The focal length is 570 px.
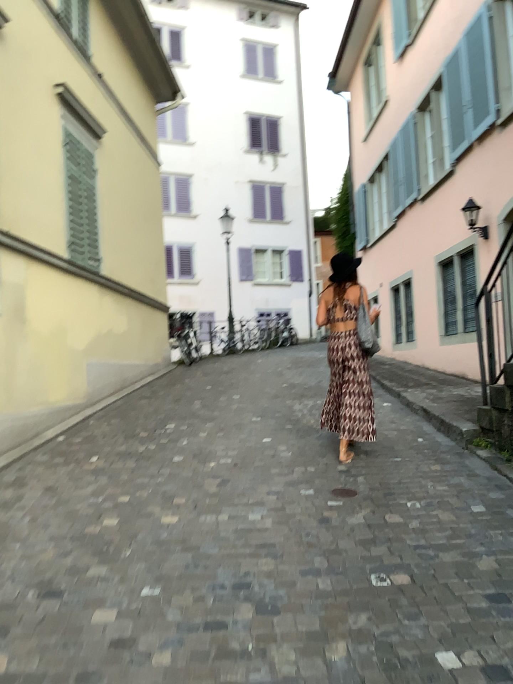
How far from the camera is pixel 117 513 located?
3531 millimetres

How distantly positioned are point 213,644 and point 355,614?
612mm

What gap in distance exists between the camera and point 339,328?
4.73m

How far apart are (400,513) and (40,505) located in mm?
2288

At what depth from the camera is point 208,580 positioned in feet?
8.90

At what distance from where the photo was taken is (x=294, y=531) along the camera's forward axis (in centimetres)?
323

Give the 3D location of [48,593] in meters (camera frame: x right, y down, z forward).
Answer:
(-0.95, 1.18, 2.61)

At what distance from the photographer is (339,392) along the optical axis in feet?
15.5

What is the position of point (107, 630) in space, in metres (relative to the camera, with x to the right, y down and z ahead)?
(-0.60, 1.20, 2.32)

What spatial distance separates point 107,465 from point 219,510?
1.32m

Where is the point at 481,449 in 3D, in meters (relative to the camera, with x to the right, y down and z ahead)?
(1.82, 0.92, 4.61)

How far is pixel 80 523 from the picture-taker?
3.39 m

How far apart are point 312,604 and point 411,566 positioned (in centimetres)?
60

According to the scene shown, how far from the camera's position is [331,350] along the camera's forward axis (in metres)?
4.77

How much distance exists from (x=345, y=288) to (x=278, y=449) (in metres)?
1.46

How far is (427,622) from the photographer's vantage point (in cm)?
235

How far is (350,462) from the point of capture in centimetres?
443
